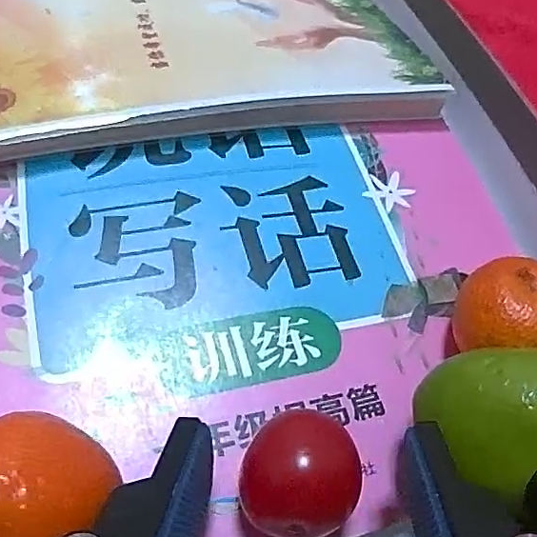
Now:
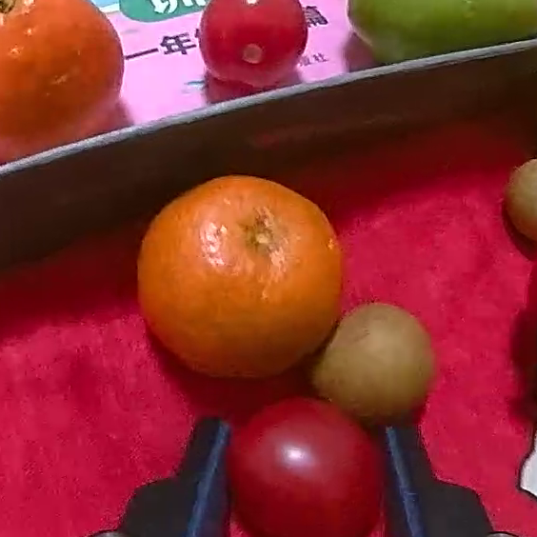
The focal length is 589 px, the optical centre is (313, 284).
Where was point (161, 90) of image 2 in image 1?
hidden
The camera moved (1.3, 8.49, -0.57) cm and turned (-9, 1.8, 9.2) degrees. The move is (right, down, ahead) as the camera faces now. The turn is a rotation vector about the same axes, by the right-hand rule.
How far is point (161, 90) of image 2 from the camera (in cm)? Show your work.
Same point in image 1: hidden, so can't triangulate
Depth ≈ 14.1 cm
